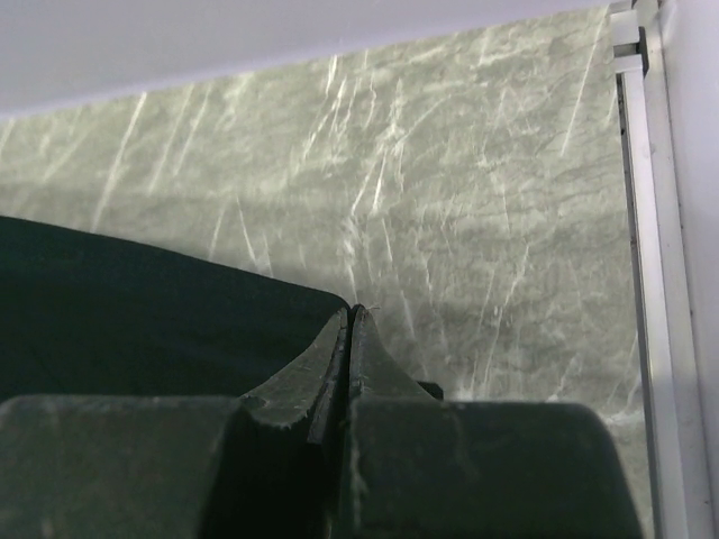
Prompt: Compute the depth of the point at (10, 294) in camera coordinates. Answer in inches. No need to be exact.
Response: 13 in

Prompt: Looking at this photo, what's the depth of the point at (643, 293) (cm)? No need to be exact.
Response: 22 cm

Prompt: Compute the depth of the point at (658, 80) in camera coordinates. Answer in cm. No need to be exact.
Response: 24 cm

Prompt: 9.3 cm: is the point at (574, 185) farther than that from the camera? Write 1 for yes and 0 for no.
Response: 1

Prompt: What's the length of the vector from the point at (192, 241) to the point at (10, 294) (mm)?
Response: 148 mm

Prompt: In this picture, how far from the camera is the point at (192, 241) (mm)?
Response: 299 mm

